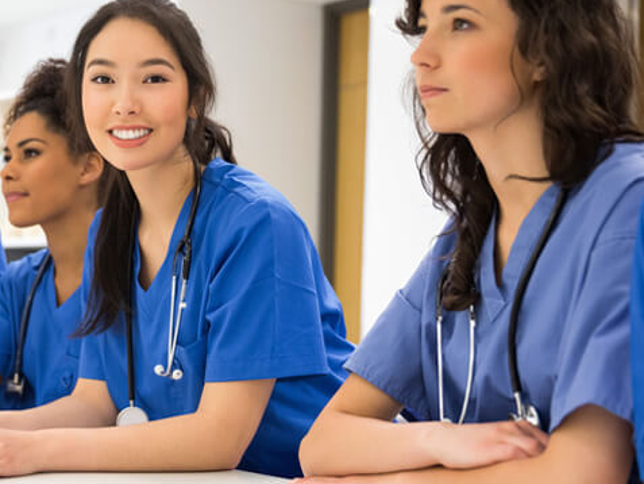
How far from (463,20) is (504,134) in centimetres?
16

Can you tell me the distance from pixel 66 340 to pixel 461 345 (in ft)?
3.40

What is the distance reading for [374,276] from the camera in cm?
558

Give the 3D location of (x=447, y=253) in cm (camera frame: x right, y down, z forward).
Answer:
(17, 2, 165)

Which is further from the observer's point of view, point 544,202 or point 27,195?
point 27,195

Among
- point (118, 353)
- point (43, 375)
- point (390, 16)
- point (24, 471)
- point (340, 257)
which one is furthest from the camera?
point (340, 257)

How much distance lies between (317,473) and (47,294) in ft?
3.42

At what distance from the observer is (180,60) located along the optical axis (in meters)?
1.99

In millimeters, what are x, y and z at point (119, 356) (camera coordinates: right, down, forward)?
(-348, 197, 2031)

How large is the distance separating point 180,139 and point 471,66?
619 millimetres

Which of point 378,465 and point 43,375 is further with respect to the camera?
point 43,375

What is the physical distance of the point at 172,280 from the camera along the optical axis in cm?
193

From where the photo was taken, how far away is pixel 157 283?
1955mm

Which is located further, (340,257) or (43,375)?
(340,257)

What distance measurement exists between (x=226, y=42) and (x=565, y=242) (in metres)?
5.04

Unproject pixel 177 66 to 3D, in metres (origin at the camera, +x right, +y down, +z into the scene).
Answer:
(-0.24, -0.29, 1.98)

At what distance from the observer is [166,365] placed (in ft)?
6.27

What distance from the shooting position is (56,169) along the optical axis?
8.27 feet

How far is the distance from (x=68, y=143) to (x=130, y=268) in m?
0.62

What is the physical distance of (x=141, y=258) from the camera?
204cm

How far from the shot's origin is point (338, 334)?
211 centimetres

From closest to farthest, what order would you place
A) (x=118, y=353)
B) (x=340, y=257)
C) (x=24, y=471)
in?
(x=24, y=471), (x=118, y=353), (x=340, y=257)

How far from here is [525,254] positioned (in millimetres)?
1530
